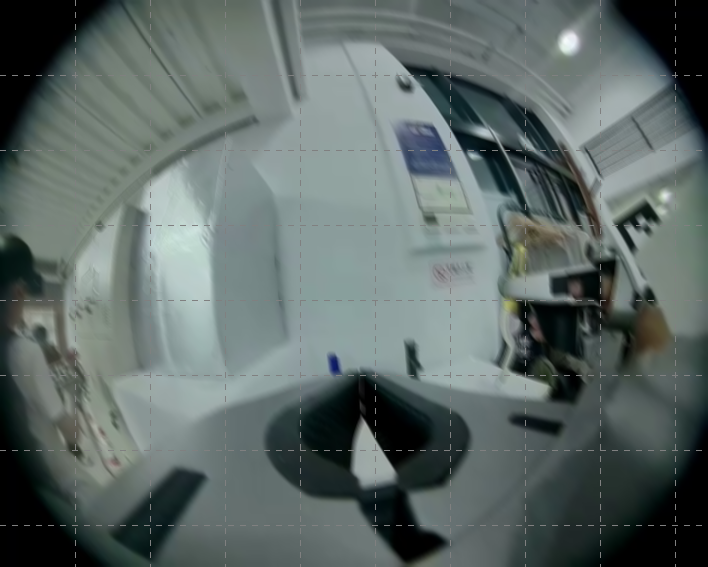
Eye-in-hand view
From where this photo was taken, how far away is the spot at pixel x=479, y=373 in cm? 53.5 cm
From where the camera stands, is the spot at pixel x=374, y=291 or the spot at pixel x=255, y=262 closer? The spot at pixel x=255, y=262
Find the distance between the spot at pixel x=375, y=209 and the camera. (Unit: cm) 75.1 cm
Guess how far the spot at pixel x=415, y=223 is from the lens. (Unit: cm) 70.9 cm
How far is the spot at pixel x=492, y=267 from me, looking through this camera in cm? 74.2 cm
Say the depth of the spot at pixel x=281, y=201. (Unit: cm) 73.0 cm
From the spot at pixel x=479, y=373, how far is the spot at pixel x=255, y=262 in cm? 93.7 cm
